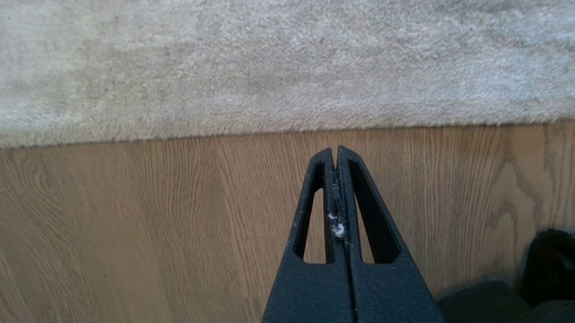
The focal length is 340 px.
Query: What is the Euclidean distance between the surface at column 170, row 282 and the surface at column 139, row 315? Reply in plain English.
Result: Just about 0.102 m.
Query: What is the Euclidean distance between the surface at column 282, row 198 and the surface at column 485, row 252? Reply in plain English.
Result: Just about 0.318 m.
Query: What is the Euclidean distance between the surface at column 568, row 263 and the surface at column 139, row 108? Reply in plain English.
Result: Just about 0.585 m.
